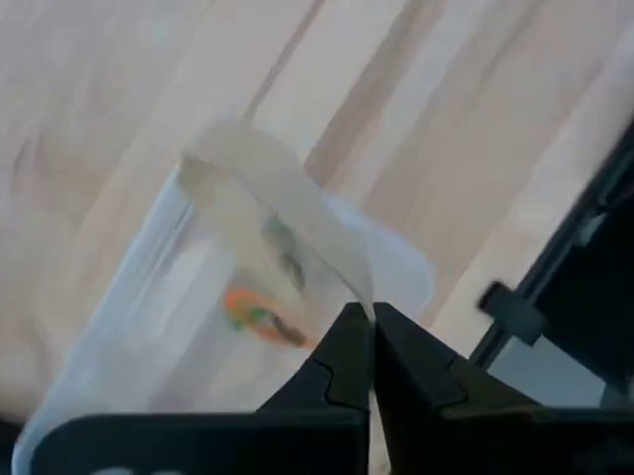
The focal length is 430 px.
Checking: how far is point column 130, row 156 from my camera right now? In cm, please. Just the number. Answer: 25.5
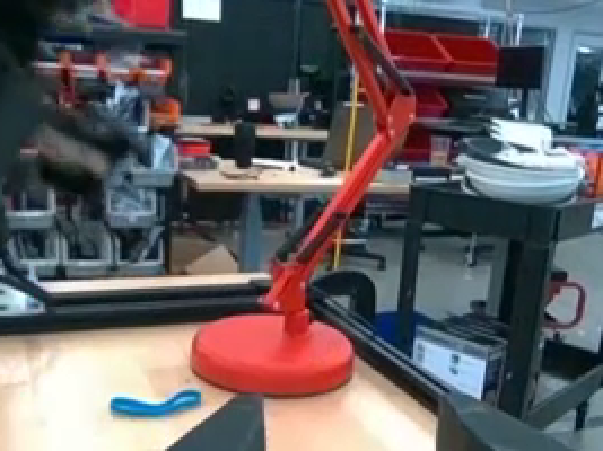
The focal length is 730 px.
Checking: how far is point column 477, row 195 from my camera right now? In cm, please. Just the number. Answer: 199.3
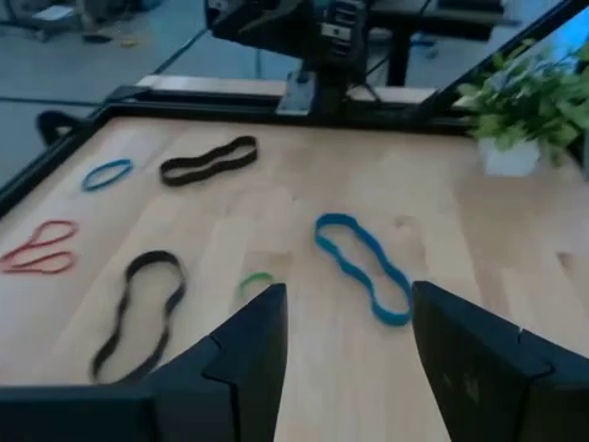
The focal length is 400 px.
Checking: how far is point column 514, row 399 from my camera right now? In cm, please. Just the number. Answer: 6.0
